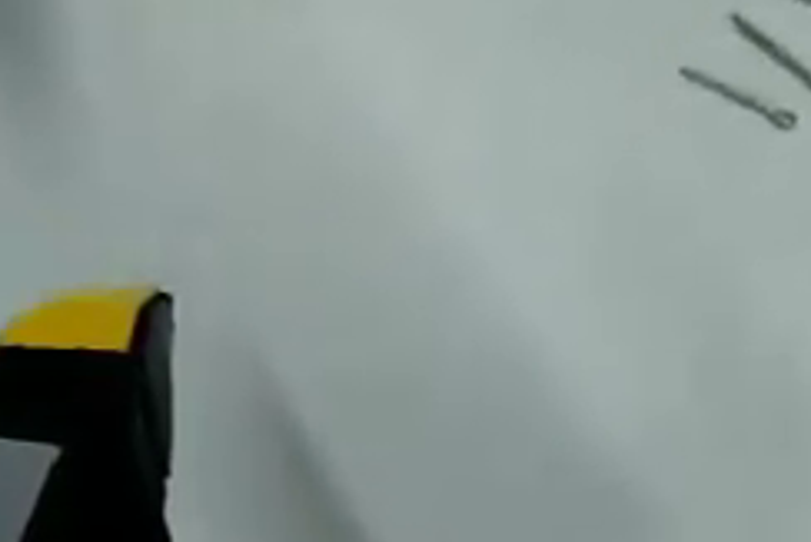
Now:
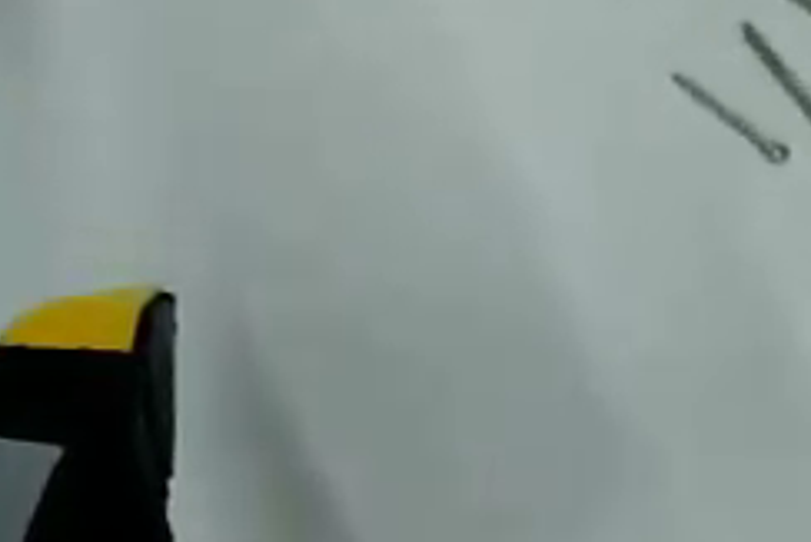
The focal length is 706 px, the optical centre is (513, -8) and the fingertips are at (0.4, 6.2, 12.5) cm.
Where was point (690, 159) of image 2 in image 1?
[706, 140]
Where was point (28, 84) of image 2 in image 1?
[68, 178]
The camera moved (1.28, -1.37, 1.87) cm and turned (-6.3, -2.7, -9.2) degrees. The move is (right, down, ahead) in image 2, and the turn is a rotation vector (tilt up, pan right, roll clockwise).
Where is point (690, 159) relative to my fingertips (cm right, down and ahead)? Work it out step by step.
Match in image 1: (706, 140)
Lens distortion: small
With the camera's turn undone = (706, 140) rotated by (6.3, 2.7, 9.2) degrees = (718, 93)
Parallax in y = 93 - 159 = -66 px
Pixels from centre = 93 - (-8) = 101 px
Depth = (focal length × move down - pixels from centre × move ahead) / parallax = (706 × (-1.37) - 101 × 1.87) / (-66) = (-967.22 - 188.87) / (-66) = -1156.09 / (-66) = 17.5 cm
Right of the camera ≈ 4.6 cm
Down from the camera ≈ 4.3 cm
Offset = (right, down, depth) - fingertips = (4.6, 4.3, 17.5) - (0.4, 6.2, 12.5) = (4.2, -1.9, 5.0) cm
Between the fingers? no
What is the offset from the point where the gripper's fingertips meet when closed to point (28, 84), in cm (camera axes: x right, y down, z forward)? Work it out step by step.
Match in image 1: (68, 178)
Lens distortion: too large to triangulate
Depth ≈ 18.6 cm
Right of the camera ≈ -15.6 cm
Down from the camera ≈ 2.9 cm
Offset = (right, down, depth) - fingertips = (-15.6, 2.9, 18.6) - (0.4, 6.2, 12.5) = (-16.0, -3.3, 6.1) cm
Between the fingers? no
